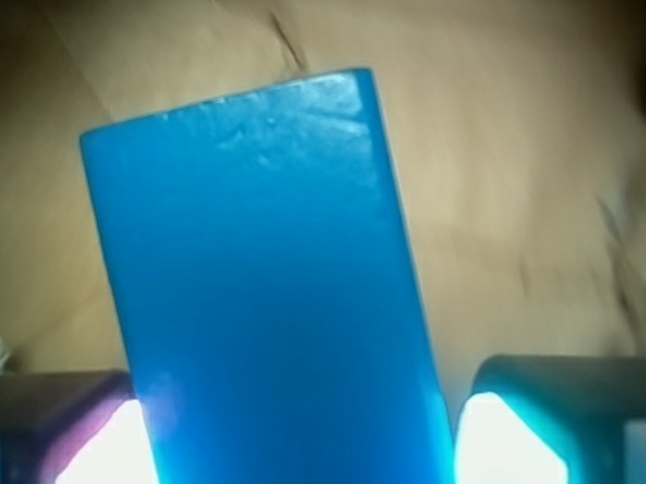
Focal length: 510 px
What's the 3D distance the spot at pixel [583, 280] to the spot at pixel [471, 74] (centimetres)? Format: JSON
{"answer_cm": 6.5}
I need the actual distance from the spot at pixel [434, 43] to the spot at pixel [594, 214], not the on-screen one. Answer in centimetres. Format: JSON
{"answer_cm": 6.6}
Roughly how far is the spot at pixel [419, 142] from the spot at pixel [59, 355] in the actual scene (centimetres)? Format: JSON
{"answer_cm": 11.3}
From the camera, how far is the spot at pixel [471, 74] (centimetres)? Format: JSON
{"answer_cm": 14.5}
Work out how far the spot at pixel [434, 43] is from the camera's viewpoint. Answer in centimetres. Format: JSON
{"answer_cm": 14.4}
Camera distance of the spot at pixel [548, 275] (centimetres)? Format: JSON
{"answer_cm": 14.2}
